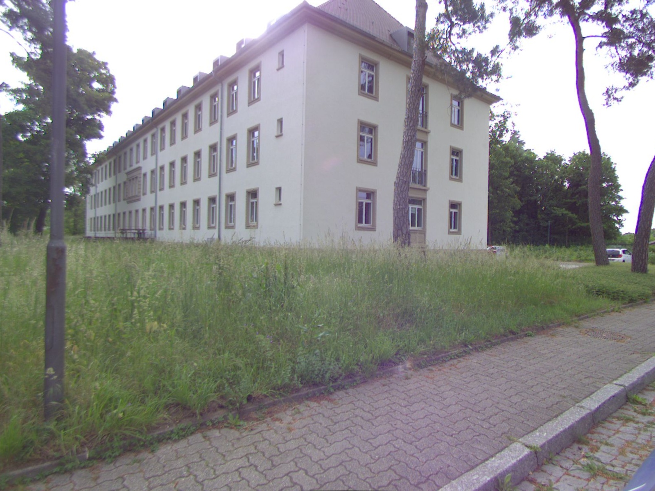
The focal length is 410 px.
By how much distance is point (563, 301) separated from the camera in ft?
26.4

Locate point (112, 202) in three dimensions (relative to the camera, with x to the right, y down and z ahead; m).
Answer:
(-27.78, -5.37, 54.12)

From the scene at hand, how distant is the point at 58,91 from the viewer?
2724 millimetres

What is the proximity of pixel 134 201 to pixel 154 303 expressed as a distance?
45521 millimetres

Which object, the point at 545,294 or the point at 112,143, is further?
the point at 112,143

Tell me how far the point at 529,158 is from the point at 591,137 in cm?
5356

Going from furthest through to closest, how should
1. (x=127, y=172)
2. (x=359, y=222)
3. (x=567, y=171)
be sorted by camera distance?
(x=567, y=171) > (x=127, y=172) > (x=359, y=222)

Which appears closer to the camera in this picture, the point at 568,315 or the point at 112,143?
the point at 568,315

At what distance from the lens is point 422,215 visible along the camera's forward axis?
25336mm

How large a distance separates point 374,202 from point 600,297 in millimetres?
14280

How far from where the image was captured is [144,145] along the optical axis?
42.9m

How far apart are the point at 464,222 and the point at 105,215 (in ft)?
166

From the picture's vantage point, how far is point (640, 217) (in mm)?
14306

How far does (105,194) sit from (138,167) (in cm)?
1833

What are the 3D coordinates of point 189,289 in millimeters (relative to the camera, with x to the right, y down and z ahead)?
(-1504, 463, 4539)

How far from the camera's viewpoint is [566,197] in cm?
6627

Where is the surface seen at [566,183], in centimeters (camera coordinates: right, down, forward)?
(4010, -993, 6618)

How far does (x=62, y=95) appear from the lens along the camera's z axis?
2.74 m

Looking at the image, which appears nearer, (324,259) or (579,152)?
(324,259)

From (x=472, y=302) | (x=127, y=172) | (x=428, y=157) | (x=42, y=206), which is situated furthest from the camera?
(x=127, y=172)

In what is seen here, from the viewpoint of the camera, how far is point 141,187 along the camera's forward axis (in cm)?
4306

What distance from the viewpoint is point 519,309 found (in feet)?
23.5

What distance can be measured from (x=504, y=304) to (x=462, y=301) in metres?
1.03
